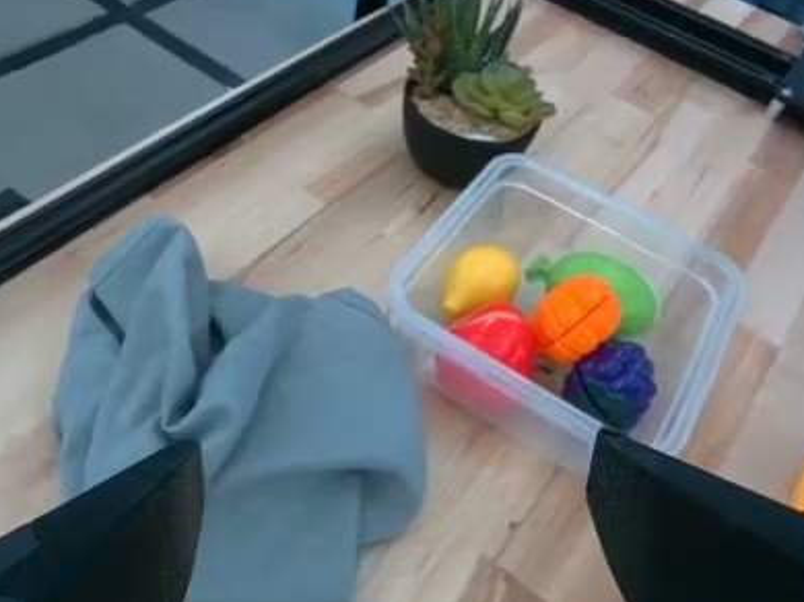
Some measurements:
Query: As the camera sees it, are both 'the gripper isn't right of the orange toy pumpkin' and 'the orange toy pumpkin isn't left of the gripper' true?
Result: yes
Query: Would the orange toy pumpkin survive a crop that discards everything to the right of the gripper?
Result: no
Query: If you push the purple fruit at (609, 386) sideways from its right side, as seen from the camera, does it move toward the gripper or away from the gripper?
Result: toward the gripper
